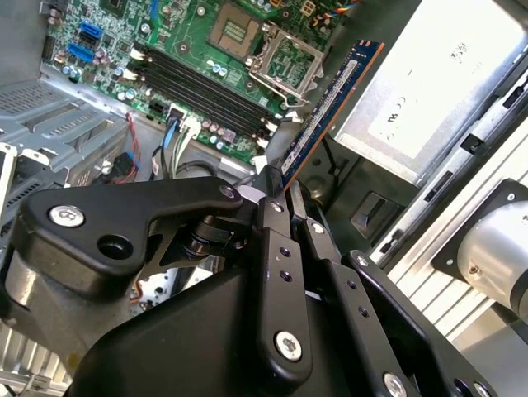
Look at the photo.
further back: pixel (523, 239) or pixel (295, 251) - pixel (523, 239)
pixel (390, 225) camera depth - 265 mm
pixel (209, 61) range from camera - 333 mm
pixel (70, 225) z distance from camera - 64 mm
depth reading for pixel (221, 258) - 112 mm
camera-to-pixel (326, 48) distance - 333 mm
